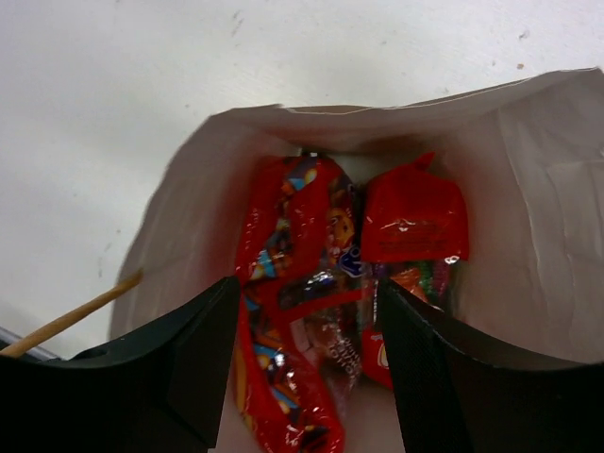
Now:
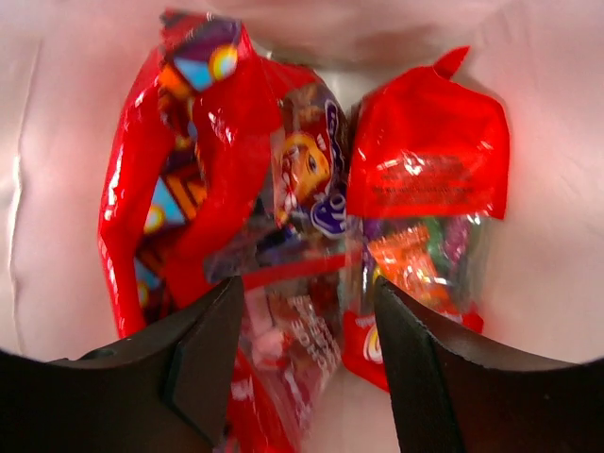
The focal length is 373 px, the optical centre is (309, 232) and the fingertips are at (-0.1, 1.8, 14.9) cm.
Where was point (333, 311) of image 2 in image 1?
[354, 333]
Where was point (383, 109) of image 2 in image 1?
[383, 190]
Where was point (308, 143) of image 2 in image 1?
[342, 214]
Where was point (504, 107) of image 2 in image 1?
[460, 187]
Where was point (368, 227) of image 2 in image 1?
[376, 270]
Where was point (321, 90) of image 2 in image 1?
[344, 177]
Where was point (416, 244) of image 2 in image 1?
[411, 281]
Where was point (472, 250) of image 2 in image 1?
[452, 284]
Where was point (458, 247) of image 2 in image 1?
[442, 282]
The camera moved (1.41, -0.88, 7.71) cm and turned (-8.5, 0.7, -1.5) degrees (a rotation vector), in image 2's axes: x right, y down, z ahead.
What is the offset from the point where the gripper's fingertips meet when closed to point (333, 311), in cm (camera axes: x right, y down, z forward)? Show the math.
Same point in image 1: (354, 333)
Lens distortion: small
Corrected for the turn = (354, 333) rotated by (8.5, -0.7, 1.5) degrees = (346, 276)
Parallax in y = 276 - 311 = -35 px
Pixels from centre = 276 - 232 = 44 px
Depth = (focal length * move down - pixels from centre * move ahead) / parallax = (373 * (-0.88) - 44 * 7.71) / (-35) = (-328.24 - 339.24) / (-35) = -667.48 / (-35) = 19.1 cm
Right of the camera = (x - centre x) * depth / focal length = (333 - 309) * 19.1 / 373 = 1.2 cm
Down from the camera = (y - centre y) * depth / focal length = (311 - 232) * 19.1 / 373 = 4.0 cm
From the fingertips = (right, down, depth) - fingertips = (1.2, 4.0, 19.1) - (-0.1, 1.8, 14.9) = (1.3, 2.2, 4.2) cm
Is that point where the fingertips would close? no
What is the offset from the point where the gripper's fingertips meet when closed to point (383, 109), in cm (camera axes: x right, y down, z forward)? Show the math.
Same point in image 1: (383, 190)
Lens distortion: small
Corrected for the turn = (383, 190) rotated by (8.5, -0.7, 1.5) degrees = (382, 135)
Parallax in y = 135 - 109 = 26 px
Pixels from centre = 135 - 232 = -97 px
Depth = (focal length * move down - pixels from centre * move ahead) / parallax = (373 * (-0.88) - (-97) * 7.71) / 26 = (-328.24 - (-747.87)) / 26 = 419.63 / 26 = 16.1 cm
Right of the camera = (x - centre x) * depth / focal length = (383 - 309) * 16.1 / 373 = 3.2 cm
Down from the camera = (y - centre y) * depth / focal length = (109 - 232) * 16.1 / 373 = -5.3 cm
From the fingertips = (right, down, depth) - fingertips = (3.2, -5.3, 16.1) - (-0.1, 1.8, 14.9) = (3.3, -7.1, 1.2) cm
Is that point where the fingertips would close? no
